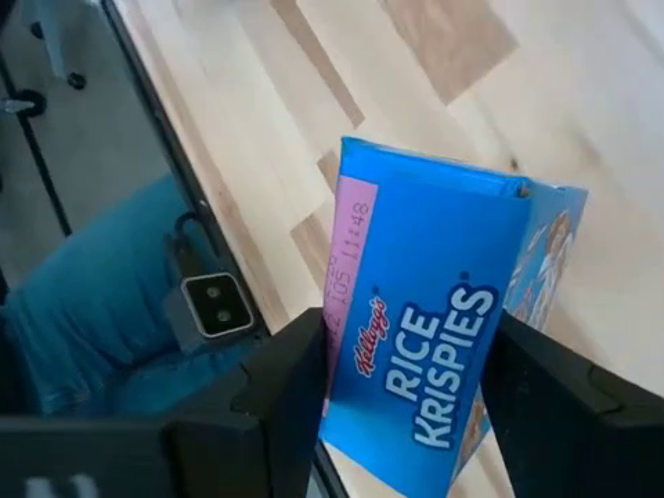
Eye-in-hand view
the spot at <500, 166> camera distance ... 23.0 centimetres.
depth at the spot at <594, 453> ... 5.7 centimetres.
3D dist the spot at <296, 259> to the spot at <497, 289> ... 23.5 centimetres.
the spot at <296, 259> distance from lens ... 31.0 centimetres.
